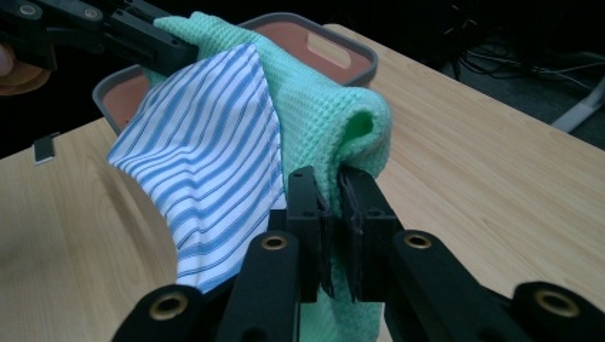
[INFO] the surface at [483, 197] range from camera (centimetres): 31.8
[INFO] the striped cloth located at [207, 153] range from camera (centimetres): 16.1
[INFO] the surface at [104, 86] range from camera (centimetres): 33.3
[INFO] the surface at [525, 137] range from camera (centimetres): 37.0
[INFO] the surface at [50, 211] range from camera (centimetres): 33.7
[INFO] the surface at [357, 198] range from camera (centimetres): 8.2
